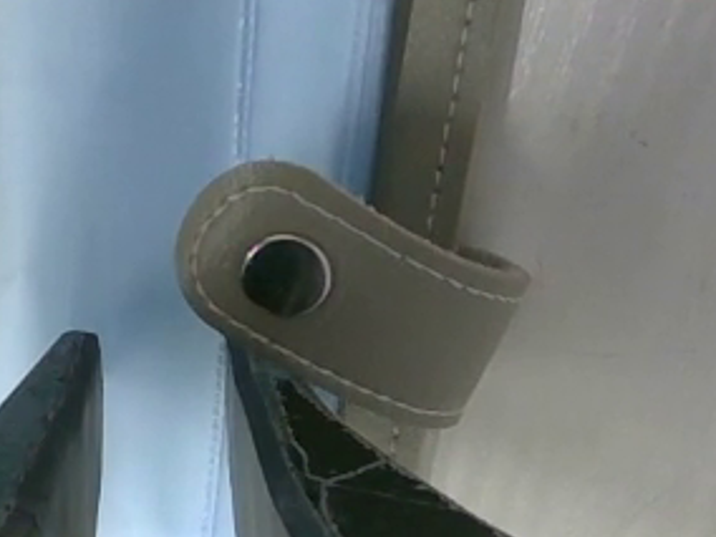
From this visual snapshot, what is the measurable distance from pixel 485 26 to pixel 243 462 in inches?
2.34

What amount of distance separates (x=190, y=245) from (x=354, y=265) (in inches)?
0.73

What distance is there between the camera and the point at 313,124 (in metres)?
0.139

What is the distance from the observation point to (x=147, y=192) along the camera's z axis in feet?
0.480

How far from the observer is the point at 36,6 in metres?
0.140

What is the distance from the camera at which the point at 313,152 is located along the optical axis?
0.140 metres

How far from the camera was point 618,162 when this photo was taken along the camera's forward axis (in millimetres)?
136

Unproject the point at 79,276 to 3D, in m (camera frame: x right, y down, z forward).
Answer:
(-0.040, 0.001, 0.153)

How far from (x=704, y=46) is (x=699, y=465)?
0.171 feet

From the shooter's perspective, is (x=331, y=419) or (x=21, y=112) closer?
(x=331, y=419)

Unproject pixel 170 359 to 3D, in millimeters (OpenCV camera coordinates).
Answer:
(-27, 13, 155)

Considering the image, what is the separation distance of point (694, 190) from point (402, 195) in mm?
34

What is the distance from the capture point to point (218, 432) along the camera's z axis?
15.8 cm

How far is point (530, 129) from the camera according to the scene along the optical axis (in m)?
0.138

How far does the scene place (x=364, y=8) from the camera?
13.3 cm

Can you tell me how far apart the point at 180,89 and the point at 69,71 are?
16 mm

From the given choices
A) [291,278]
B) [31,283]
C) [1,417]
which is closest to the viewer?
[1,417]

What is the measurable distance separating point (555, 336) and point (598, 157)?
0.024 meters

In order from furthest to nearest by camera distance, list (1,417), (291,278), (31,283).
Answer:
(31,283) → (291,278) → (1,417)

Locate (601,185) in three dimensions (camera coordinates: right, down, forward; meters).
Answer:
(0.028, -0.010, 0.138)

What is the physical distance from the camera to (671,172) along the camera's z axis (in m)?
0.135

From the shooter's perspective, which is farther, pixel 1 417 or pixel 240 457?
pixel 240 457
